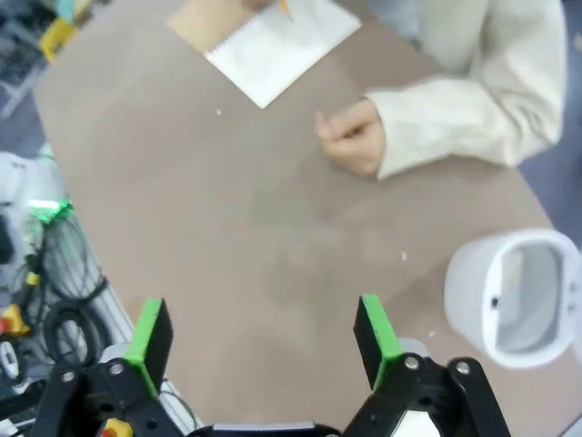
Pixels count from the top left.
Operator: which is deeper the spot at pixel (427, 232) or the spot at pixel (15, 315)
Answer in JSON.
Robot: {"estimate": "spot at pixel (15, 315)"}
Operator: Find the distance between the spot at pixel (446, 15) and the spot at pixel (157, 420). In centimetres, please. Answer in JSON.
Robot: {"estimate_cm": 49.9}
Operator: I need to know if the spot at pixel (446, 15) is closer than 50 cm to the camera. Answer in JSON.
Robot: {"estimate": true}
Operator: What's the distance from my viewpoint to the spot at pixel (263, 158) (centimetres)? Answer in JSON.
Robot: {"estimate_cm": 44.3}
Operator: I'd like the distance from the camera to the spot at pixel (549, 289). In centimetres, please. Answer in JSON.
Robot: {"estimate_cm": 28.8}
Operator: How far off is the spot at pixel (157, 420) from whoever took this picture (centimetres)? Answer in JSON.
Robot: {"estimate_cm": 7.3}
